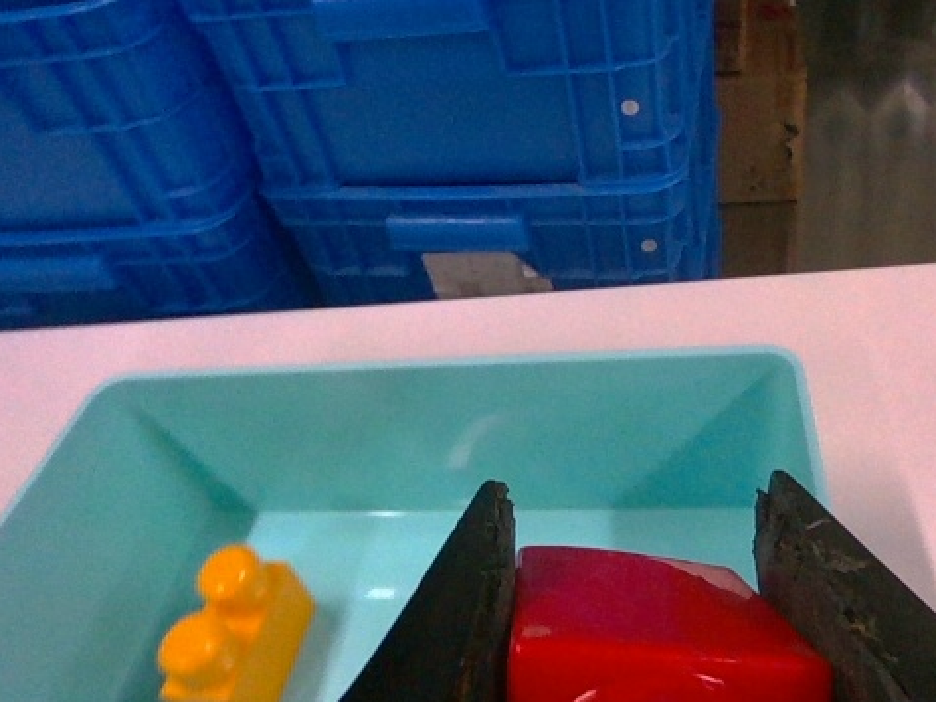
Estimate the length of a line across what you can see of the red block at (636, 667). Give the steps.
Real size ≈ 3.2 cm
Endpoints: (507, 667), (830, 667)
Apparent size = 830 - 507 = 323 px
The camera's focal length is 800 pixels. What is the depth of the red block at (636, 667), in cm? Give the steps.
Distance = focal length * real size / apparent size = 800 * 3.2 / 323 = 7.9 cm
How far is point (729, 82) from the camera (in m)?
0.924
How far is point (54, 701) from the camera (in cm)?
32.7
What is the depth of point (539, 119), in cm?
51.5
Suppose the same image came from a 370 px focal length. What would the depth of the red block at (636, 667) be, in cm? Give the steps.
Distance = focal length * real size / apparent size = 370 * 3.2 / 323 = 3.7 cm
